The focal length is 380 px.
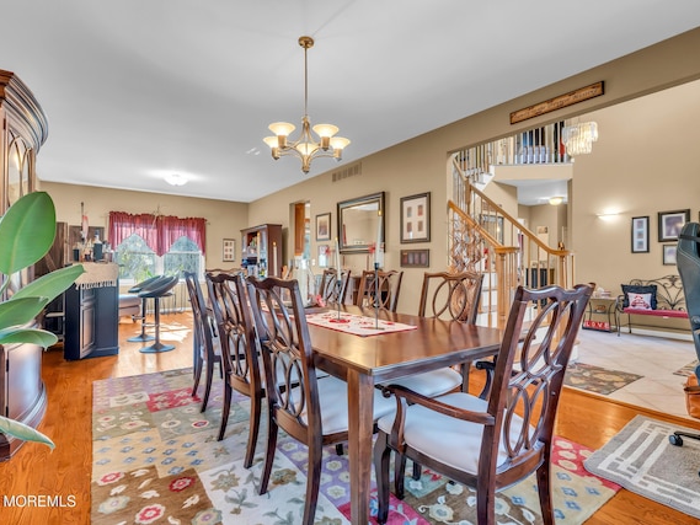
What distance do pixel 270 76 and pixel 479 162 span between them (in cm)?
367

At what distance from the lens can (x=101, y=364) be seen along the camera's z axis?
13.2ft

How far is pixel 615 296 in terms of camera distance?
242 inches

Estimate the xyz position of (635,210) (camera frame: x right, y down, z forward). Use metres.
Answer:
(4.56, -0.82, 6.03)

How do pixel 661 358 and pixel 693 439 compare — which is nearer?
pixel 693 439

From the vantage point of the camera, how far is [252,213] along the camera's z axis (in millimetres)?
9067

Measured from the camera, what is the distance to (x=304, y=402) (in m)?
1.58

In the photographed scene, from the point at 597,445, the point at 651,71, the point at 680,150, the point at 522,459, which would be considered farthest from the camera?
the point at 680,150

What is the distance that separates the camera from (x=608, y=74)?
2966 mm

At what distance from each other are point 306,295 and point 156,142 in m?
3.31

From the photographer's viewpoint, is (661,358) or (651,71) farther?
(661,358)

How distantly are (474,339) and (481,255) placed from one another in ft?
9.26

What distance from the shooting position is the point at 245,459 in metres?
2.02

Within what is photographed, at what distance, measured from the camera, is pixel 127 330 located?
6099 mm

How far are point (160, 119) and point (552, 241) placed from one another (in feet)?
29.8

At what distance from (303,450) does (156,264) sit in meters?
7.20

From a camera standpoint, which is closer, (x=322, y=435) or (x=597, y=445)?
(x=322, y=435)

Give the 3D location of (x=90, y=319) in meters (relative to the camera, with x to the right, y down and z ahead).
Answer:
(-2.99, 0.65, 4.32)

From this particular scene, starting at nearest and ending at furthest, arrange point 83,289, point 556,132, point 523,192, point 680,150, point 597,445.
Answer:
point 597,445 → point 83,289 → point 680,150 → point 556,132 → point 523,192

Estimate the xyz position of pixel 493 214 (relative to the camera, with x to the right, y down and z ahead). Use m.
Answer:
(2.21, -0.74, 5.80)

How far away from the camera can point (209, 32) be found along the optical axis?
8.34 feet

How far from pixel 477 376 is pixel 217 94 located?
3619 mm

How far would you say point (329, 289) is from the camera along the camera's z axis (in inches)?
149
